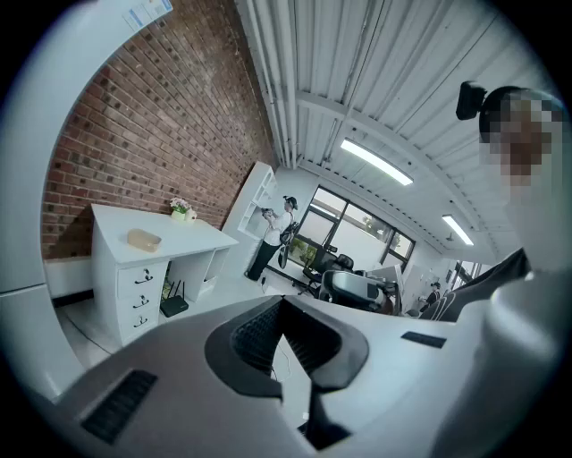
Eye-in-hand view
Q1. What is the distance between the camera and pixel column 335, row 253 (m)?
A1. 3.25 metres

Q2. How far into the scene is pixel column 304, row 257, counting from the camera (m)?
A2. 3.30 metres

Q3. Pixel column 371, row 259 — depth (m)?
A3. 3.27 metres

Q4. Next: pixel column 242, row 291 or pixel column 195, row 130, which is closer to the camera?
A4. pixel column 195, row 130

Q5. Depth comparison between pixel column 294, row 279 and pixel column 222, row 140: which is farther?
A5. pixel column 294, row 279

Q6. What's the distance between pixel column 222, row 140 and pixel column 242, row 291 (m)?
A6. 1.86 metres

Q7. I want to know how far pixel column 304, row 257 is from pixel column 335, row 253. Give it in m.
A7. 0.80 metres

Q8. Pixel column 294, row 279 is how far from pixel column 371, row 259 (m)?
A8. 2.17 metres

